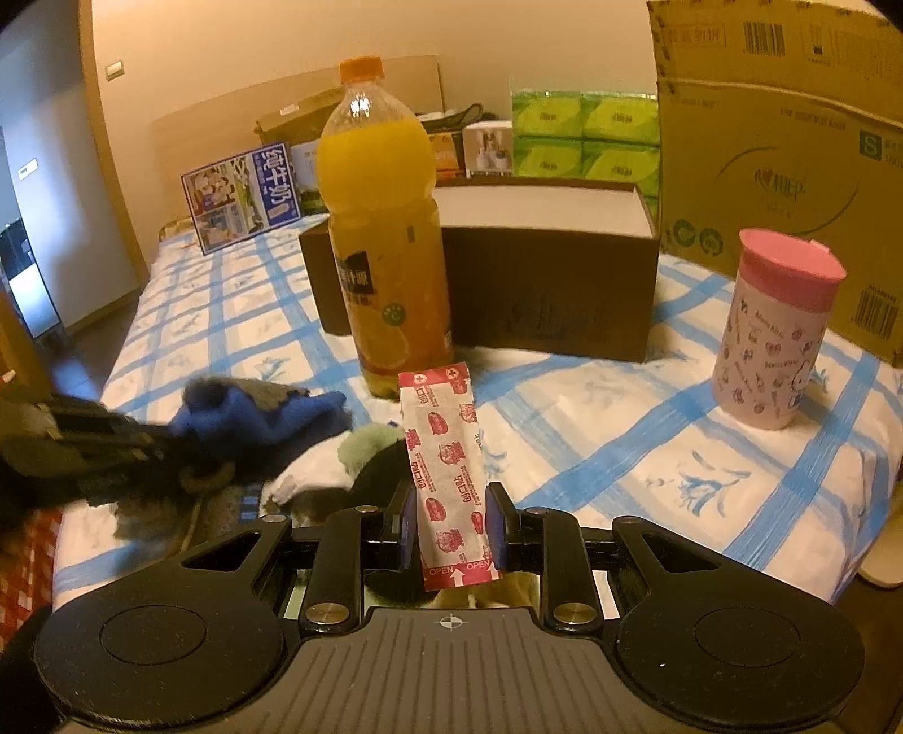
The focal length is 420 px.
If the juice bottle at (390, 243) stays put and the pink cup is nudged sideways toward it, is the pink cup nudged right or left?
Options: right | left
left
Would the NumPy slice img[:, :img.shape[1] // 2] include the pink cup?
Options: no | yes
no
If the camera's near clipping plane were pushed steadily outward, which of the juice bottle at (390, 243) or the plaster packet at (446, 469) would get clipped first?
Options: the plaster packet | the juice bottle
the plaster packet
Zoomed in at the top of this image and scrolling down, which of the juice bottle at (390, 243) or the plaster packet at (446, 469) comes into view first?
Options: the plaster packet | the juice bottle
the juice bottle
